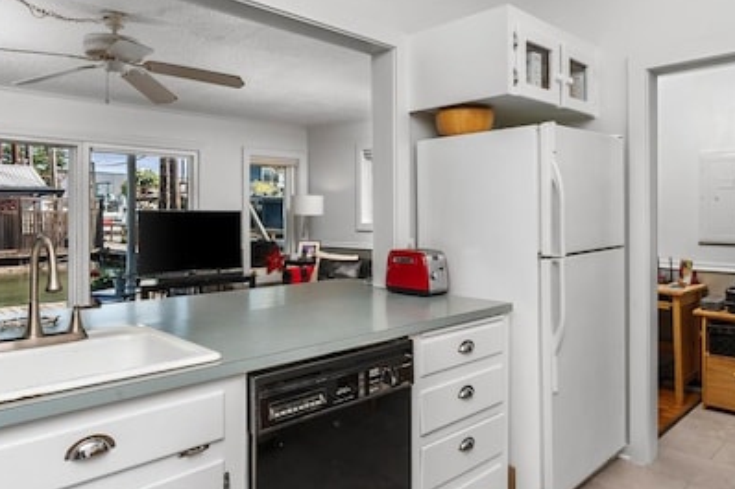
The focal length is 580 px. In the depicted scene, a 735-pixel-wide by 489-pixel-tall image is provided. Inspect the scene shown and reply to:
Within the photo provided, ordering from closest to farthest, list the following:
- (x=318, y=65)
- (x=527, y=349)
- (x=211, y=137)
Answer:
1. (x=527, y=349)
2. (x=318, y=65)
3. (x=211, y=137)

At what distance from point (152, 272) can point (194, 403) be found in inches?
202

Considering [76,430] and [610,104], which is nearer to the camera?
[76,430]

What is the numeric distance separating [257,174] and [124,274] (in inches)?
79.8

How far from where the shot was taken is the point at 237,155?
281 inches

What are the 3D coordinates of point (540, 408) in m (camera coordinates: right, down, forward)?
(0.69, 0.65, 2.27)

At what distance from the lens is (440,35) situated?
2.49m

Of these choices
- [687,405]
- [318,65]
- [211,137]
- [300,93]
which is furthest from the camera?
[211,137]

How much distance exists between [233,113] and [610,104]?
16.1 ft

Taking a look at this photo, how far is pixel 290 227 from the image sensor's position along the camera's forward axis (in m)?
8.02

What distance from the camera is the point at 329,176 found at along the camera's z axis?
7695mm

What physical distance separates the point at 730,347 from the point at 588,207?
5.57 ft

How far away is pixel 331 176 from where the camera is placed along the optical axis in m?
7.67

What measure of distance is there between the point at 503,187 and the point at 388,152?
609 mm

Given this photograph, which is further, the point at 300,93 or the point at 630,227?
the point at 300,93

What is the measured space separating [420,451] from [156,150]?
5.38 meters

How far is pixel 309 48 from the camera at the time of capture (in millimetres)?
4211

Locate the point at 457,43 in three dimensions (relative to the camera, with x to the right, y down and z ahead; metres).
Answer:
(0.39, -0.86, 2.42)

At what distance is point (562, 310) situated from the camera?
2.23m

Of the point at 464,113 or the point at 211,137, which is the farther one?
the point at 211,137

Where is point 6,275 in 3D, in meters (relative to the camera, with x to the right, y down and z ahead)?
(-3.36, 0.28, 5.80)

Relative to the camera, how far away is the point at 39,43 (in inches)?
169

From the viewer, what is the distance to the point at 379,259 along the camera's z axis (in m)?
2.75
